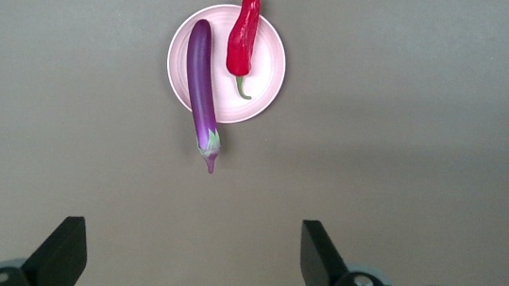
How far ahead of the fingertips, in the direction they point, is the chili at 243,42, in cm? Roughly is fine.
43
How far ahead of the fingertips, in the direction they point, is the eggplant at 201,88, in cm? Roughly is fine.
44
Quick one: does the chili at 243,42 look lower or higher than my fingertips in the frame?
higher
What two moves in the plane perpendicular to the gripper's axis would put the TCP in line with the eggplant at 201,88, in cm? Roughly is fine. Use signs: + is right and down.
[-2, -5]
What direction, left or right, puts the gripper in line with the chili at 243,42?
right
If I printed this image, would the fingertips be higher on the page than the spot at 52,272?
yes
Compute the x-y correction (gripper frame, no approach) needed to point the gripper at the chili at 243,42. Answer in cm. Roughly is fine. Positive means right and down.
[5, -12]
